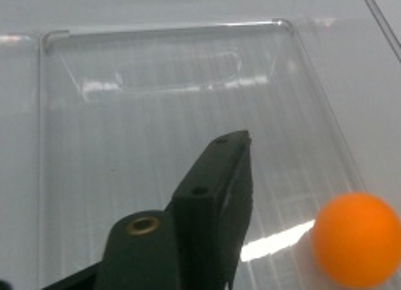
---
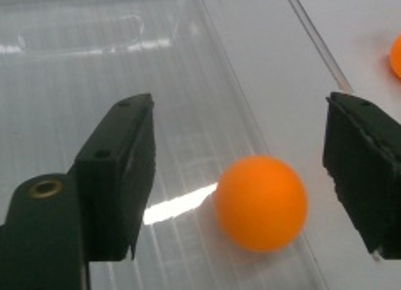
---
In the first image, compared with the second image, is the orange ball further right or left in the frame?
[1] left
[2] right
2

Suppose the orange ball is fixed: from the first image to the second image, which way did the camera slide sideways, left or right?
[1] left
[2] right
2

